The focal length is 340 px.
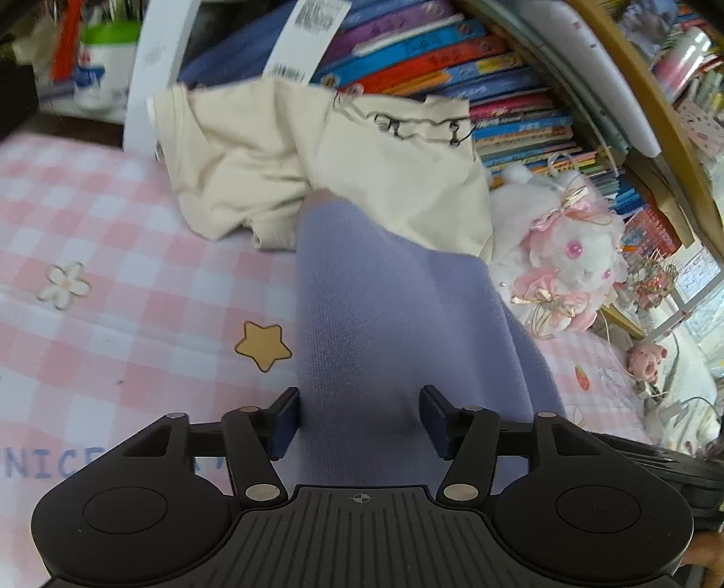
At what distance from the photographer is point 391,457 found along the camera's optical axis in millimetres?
126

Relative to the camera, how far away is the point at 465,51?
25.7 cm

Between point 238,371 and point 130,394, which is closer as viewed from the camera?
point 130,394

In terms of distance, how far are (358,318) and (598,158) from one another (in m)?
0.440

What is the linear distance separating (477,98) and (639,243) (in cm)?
40.0

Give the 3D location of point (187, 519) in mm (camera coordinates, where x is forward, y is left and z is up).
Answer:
(47, 33, -38)

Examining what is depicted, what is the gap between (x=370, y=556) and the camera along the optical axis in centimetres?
4.4

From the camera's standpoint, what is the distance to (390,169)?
0.270 metres

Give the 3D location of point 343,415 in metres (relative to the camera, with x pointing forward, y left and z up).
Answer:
(0.130, 0.008, -0.041)

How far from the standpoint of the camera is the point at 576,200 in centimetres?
27.1

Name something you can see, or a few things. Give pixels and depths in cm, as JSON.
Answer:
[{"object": "bookshelf", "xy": [453, 68], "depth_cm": 27.4}, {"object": "crumpled cream t-shirt", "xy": [326, 168], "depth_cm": 24.7}, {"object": "pink checked cloth", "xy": [113, 290], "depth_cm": 16.6}, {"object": "folded lavender knit garment", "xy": [385, 317], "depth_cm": 16.2}]

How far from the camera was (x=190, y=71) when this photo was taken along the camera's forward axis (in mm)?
248

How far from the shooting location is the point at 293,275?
0.243 m

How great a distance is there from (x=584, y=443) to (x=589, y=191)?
29.9cm

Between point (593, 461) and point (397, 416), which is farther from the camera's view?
point (397, 416)

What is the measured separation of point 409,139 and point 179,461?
304 millimetres

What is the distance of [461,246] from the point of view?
0.302 m

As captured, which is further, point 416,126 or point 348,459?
point 416,126
